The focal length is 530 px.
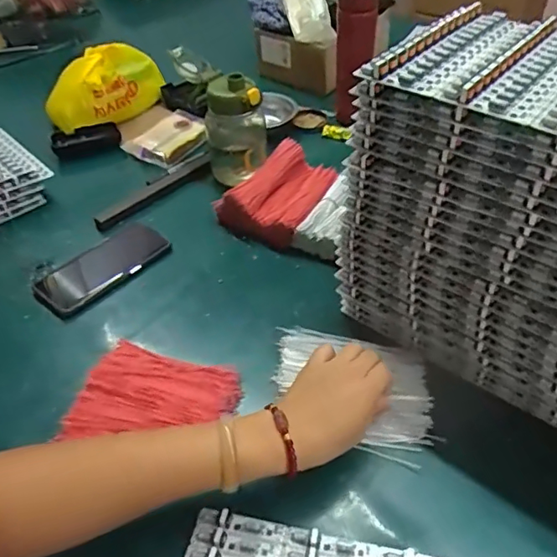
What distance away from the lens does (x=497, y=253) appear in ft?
1.454

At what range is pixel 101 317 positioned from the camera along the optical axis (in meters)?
0.631

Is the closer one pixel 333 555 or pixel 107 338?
pixel 333 555

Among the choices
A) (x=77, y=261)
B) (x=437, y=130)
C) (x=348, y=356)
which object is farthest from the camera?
(x=77, y=261)

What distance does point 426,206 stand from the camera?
0.461 meters

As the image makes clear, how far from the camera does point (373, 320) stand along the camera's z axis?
0.601 m

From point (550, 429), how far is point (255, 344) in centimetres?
31.5

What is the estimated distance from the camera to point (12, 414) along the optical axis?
0.536 m

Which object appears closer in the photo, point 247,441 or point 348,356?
point 247,441

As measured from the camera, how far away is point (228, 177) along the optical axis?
81.4 cm

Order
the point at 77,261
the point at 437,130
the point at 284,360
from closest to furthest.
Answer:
the point at 437,130, the point at 284,360, the point at 77,261

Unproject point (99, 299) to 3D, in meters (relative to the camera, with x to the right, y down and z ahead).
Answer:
(-0.215, 0.024, 0.651)

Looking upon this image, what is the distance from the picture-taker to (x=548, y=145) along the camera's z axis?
0.359 m

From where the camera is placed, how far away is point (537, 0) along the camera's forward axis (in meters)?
1.724

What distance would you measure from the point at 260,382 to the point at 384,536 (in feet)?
0.645

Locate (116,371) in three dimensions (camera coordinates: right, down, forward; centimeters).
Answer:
(-16.6, 9.5, 55.8)

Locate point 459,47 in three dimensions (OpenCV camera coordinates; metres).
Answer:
(0.157, -0.200, 0.440)

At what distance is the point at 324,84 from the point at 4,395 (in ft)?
2.467

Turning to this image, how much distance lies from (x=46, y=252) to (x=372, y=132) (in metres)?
0.494

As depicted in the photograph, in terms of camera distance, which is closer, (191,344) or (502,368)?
(502,368)

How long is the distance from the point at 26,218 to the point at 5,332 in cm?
21.9

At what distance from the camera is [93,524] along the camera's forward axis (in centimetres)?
40.6

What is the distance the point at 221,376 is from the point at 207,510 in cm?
13.1
